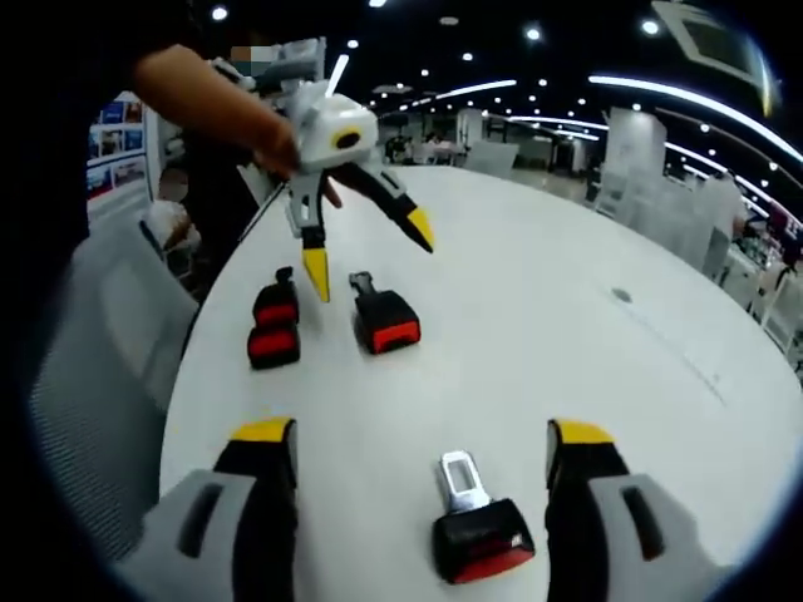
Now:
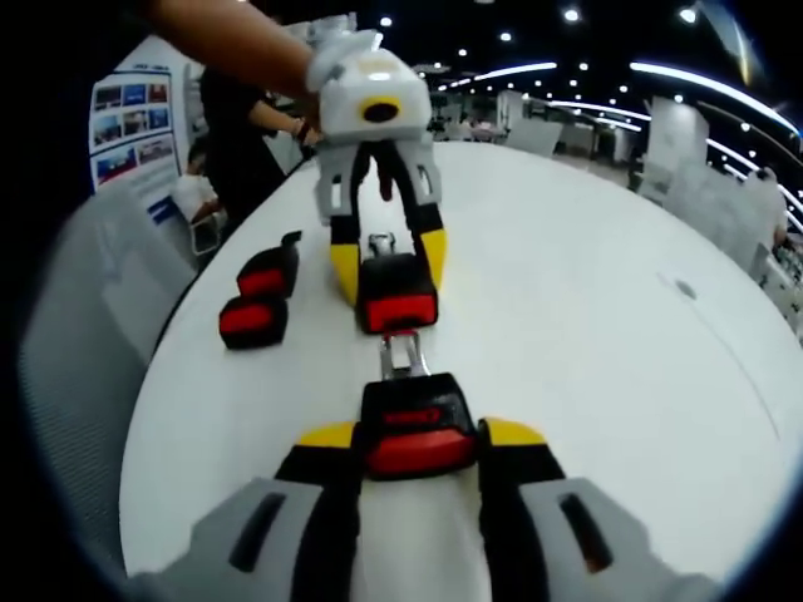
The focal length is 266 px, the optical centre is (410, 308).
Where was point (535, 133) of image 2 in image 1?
[493, 150]
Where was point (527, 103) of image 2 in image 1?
[486, 119]
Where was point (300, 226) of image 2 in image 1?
[288, 259]
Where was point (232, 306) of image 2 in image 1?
[257, 334]
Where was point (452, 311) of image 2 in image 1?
[430, 330]
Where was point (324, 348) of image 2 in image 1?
[335, 362]
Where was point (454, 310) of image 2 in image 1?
[432, 329]
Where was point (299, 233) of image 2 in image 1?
[290, 269]
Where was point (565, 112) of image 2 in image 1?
[524, 126]
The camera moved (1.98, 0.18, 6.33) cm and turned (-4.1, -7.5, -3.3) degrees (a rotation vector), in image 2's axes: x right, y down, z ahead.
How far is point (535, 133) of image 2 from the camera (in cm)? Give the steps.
Same point in image 1: (493, 150)
Lens distortion: too large to triangulate
Depth ~ 114.7 cm
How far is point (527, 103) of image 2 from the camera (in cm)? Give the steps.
Same point in image 1: (486, 119)
Lens distortion: too large to triangulate
Depth ~ 418.3 cm
